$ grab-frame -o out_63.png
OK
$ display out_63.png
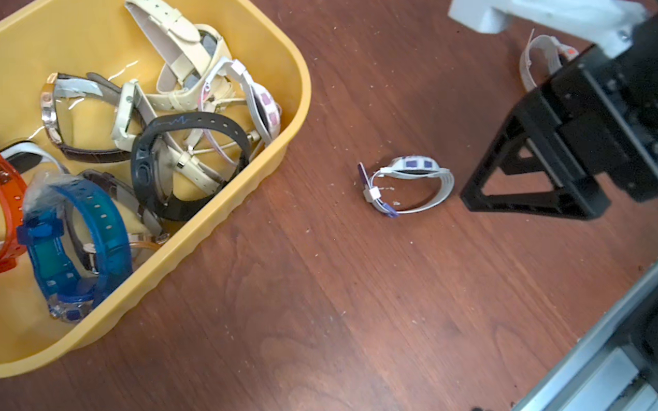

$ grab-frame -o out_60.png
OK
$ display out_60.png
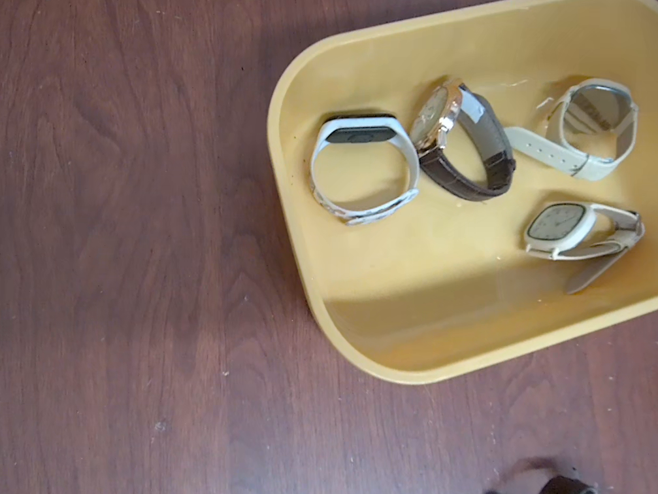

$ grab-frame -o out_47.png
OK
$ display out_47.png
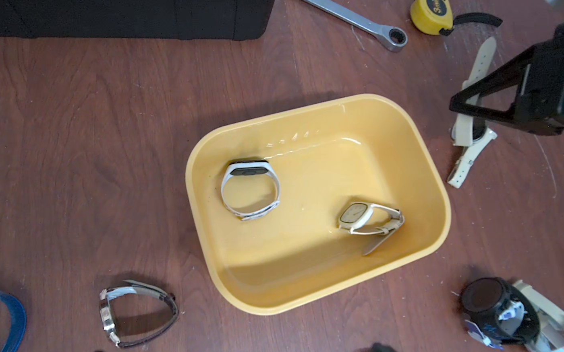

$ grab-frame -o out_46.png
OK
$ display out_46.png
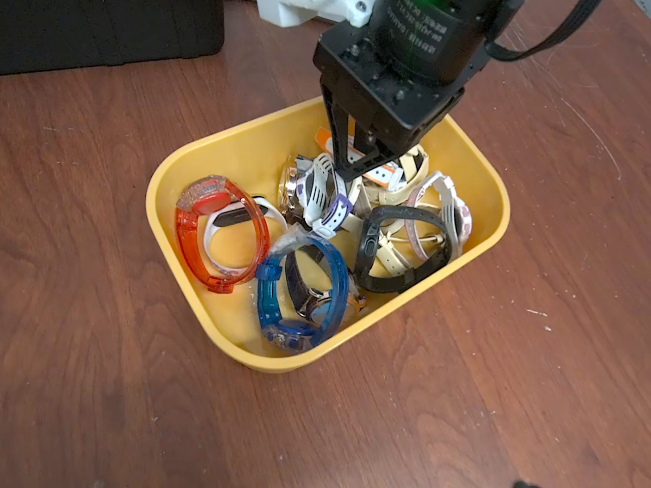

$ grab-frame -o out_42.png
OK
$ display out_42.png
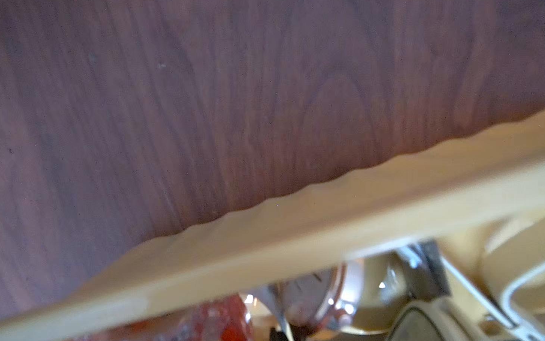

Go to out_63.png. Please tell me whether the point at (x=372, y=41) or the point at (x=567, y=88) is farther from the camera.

point at (x=372, y=41)

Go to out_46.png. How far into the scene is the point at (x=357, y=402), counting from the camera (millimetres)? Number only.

266

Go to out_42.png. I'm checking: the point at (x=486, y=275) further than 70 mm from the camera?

Yes.

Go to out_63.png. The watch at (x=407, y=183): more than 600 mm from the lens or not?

No.

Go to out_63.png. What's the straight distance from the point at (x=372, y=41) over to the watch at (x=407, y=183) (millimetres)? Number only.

132

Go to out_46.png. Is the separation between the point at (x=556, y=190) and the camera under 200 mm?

No.

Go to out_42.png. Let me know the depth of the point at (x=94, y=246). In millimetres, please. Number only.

110

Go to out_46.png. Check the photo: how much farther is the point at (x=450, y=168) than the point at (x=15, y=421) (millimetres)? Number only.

99

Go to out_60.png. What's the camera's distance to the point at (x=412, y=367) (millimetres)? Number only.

226

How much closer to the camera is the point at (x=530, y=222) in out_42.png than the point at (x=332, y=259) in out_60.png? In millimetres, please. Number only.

165

